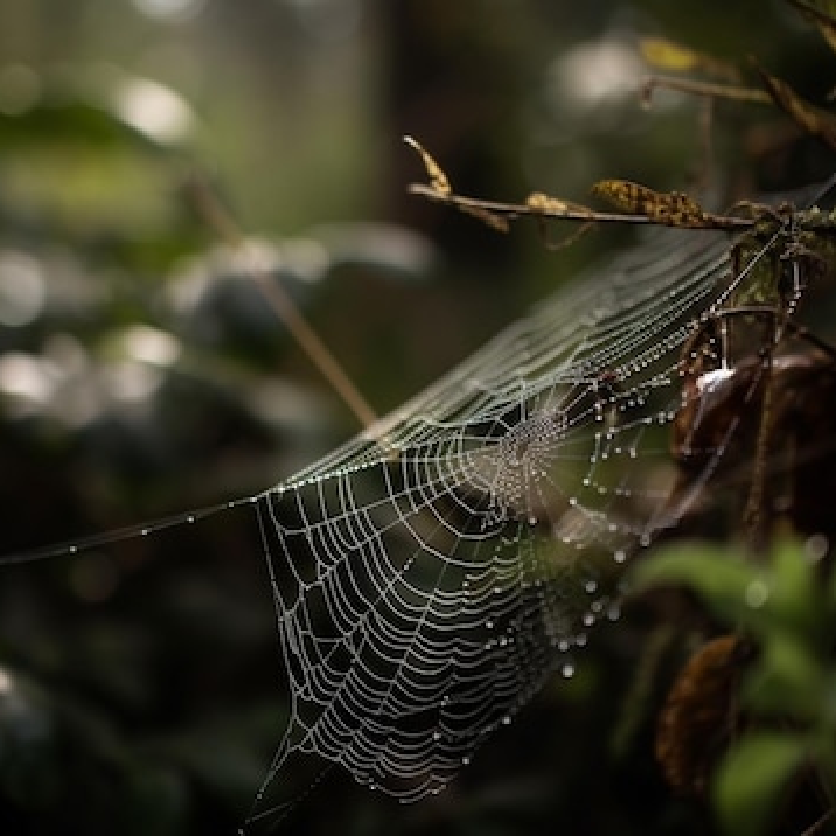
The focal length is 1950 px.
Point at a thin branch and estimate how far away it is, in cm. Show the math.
Pixel: (570, 211)
Opposite edges: (407, 187), (753, 225)
Apparent span = sqrt((753 - 407)**2 + (225 - 187)**2) = 348 px
Real span ~ 14.6 cm
Distance from the camera = focal length * real span / apparent span = 1950 * 14.6 / 348 = 81.8 cm
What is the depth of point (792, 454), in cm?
92.7
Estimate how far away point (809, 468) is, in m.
0.933
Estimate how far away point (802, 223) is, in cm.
78.8
